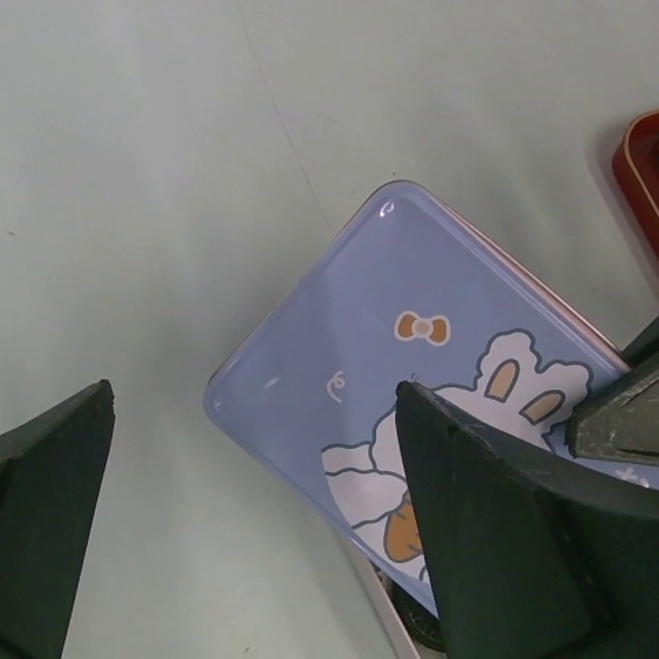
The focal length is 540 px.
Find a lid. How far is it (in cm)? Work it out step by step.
Pixel: (419, 275)
Endpoints: (315, 506), (522, 268)
Size in pixels = sqrt((522 - 315)^2 + (506 - 268)^2) = 315 px
Real size: about 11.5 cm
Distance = focal length * real size / size in pixels = 540 * 11.5 / 315 = 19.7 cm
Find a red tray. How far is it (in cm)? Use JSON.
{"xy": [645, 186], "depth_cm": 34.0}
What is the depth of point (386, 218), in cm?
18.6
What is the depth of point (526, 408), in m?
0.189
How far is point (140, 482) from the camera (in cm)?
27.0
